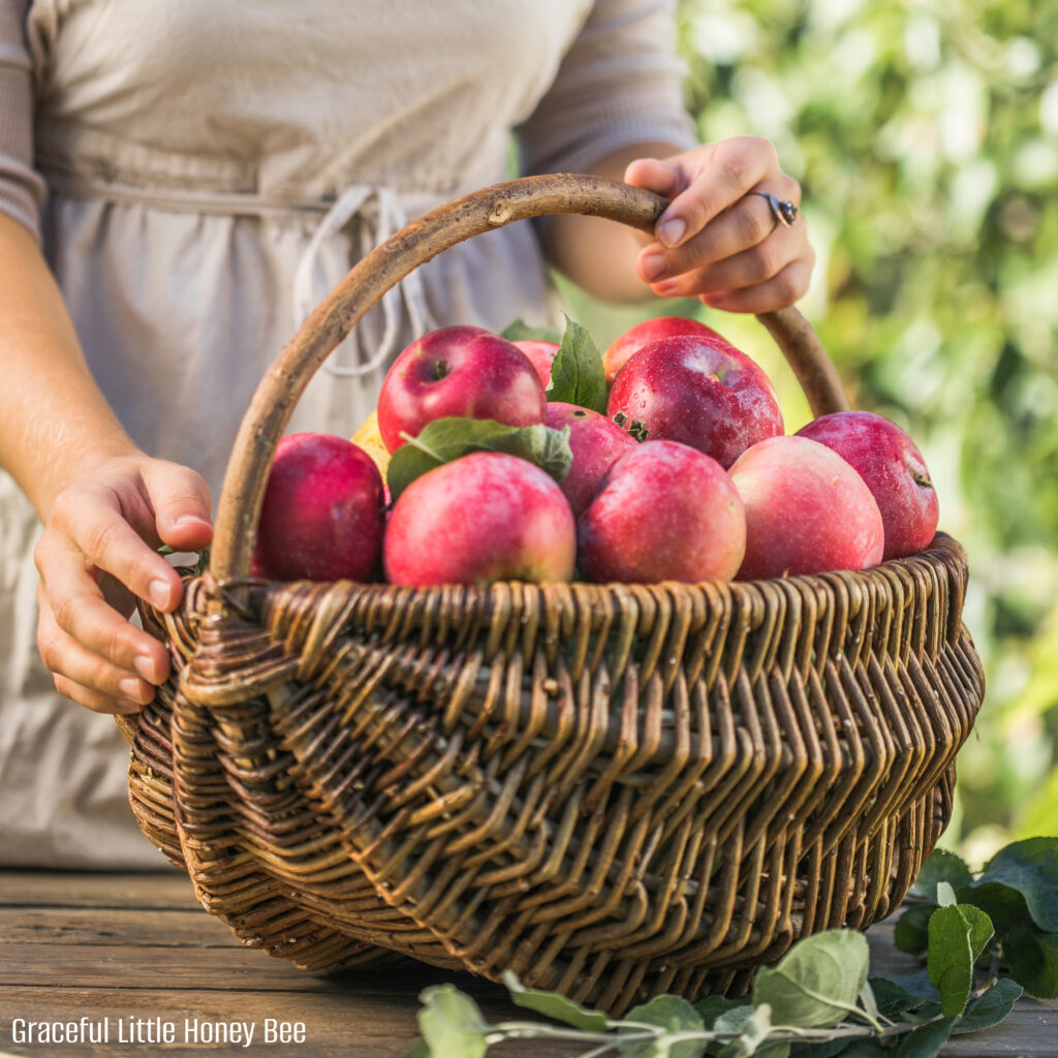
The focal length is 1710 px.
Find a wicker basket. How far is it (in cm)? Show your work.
Location: (550, 728)
Endpoints: (119, 721), (951, 759)
Size in the image = √((951 − 119)² + (759 − 721)²) = 833 px
Real size ≈ 32.0 cm
Depth = focal length × real size / size in the image = 1710 × 32.0 / 833 = 65.7 cm
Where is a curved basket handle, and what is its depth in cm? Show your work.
Location: (390, 274)
Endpoints: (247, 411), (797, 311)
Size in the image = √((797 − 247)² + (411 − 311)²) = 559 px
Real size ≈ 22.0 cm
Depth = focal length × real size / size in the image = 1710 × 22.0 / 559 = 67.3 cm
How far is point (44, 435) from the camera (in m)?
0.783
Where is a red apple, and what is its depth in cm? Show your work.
Location: (480, 526)
Endpoints: (387, 532), (571, 518)
Size in the image = √((571 − 387)² + (532 − 518)²) = 185 px
Real size ≈ 7.1 cm
Depth = focal length × real size / size in the image = 1710 × 7.1 / 185 = 65.6 cm
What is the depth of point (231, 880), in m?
0.705
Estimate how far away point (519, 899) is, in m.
0.662
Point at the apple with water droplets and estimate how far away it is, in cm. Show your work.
Location: (697, 396)
Endpoints: (619, 375), (782, 419)
Size in the image = √((782 − 619)² + (419 − 375)²) = 169 px
Real size ≈ 7.9 cm
Depth = focal length × real size / size in the image = 1710 × 7.9 / 169 = 79.9 cm
